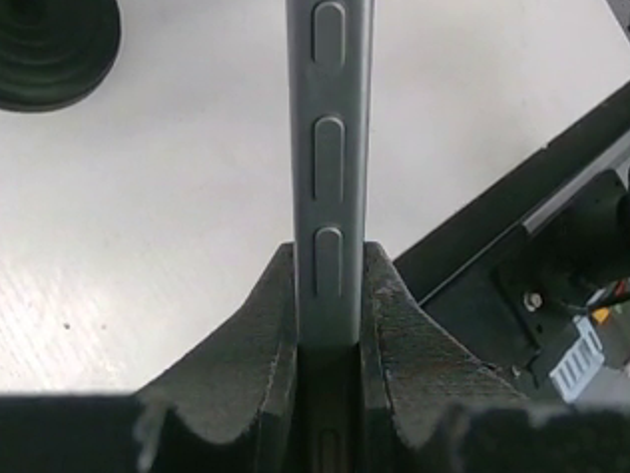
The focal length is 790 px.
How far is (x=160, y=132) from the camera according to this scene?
456 mm

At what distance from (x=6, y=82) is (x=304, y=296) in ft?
1.156

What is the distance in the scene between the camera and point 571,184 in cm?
65.9

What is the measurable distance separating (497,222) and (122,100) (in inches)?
11.80

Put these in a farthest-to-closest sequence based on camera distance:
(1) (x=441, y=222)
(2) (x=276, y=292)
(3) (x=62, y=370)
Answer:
(1) (x=441, y=222) → (3) (x=62, y=370) → (2) (x=276, y=292)

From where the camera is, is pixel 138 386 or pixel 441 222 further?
pixel 441 222

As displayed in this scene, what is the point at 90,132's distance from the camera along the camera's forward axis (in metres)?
0.433

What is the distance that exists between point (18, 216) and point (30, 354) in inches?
2.71

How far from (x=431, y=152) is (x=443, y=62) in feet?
0.274

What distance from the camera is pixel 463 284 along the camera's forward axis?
1.825 ft

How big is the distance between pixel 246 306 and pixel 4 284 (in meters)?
0.316

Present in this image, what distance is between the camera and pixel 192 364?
3.54 inches

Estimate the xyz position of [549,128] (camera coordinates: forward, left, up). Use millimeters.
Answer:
(662, -202, 93)

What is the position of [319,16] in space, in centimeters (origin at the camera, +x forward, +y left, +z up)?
(7.7, 0.0, 2.2)

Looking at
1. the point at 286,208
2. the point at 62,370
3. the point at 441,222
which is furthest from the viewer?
the point at 441,222

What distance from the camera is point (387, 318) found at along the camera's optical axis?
10.3 centimetres

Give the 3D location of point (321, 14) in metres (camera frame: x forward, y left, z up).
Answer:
(0.077, -0.001, 0.022)

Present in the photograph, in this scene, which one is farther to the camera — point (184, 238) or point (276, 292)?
point (184, 238)

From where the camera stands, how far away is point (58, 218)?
412mm

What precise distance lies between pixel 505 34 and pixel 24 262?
1.465 ft

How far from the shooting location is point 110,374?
0.409 meters

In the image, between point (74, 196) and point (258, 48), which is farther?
point (258, 48)

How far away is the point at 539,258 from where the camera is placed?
597mm
